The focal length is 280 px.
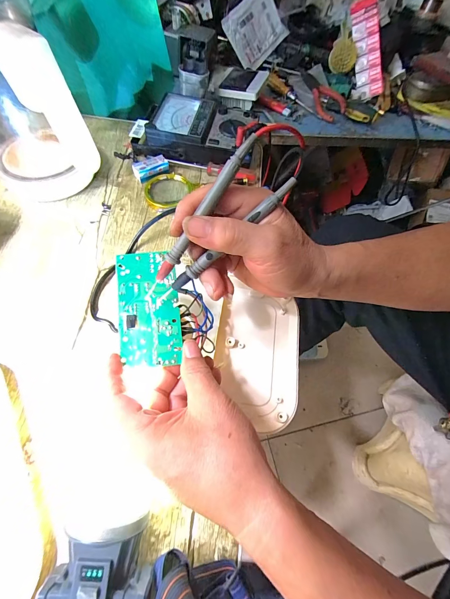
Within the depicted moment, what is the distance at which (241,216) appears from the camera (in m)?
0.221

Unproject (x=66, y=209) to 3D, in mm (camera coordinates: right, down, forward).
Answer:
(-218, -124, 379)

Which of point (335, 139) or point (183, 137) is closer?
point (183, 137)

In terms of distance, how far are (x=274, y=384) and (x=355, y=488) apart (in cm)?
57.6

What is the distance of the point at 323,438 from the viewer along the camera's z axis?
2.317 ft

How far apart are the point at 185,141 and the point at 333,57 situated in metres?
0.481

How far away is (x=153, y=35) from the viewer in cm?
41.6

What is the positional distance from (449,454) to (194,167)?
60.5 cm

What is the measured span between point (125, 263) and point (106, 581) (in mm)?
231

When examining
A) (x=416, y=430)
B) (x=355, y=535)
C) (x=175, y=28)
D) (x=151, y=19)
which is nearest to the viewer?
(x=151, y=19)

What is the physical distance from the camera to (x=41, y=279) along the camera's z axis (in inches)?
13.07

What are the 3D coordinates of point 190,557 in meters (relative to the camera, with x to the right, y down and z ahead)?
(-0.028, 0.206, 0.220)

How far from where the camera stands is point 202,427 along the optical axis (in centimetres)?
18.3

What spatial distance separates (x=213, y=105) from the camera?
457mm

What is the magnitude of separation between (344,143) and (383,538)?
0.873m

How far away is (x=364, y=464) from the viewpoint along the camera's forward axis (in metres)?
0.649

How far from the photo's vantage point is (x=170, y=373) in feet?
0.801

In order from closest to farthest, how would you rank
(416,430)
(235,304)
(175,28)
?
(235,304)
(416,430)
(175,28)

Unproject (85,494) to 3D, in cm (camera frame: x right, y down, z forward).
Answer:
(-10.3, 14.4, 20.4)

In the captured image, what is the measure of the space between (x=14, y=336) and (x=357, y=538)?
2.605 ft

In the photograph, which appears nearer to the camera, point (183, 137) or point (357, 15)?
point (183, 137)

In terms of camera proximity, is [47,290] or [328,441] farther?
[328,441]

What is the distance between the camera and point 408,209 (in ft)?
2.707
